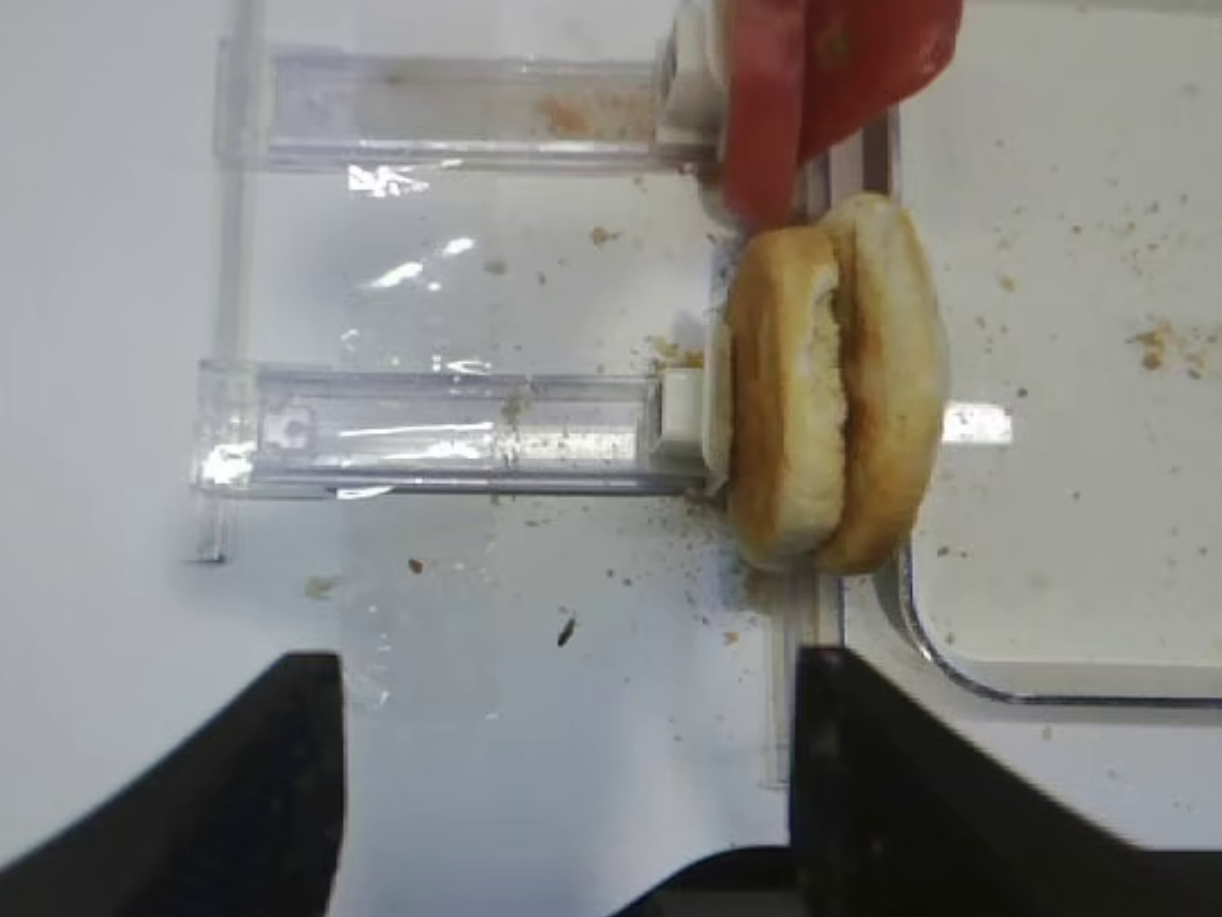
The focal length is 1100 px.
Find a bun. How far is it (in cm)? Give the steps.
Location: (787, 461)
Endpoints: (784, 231), (788, 565)
Span in the image = sqrt((788 - 784)^2 + (565 - 231)^2) = 334 px
True span ≈ 8.0 cm
Distance = focal length * true span / span in the image = 1100 * 8.0 / 334 = 26.3 cm
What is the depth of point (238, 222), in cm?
33.6
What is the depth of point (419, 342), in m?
0.33
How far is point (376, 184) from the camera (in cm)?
33.9
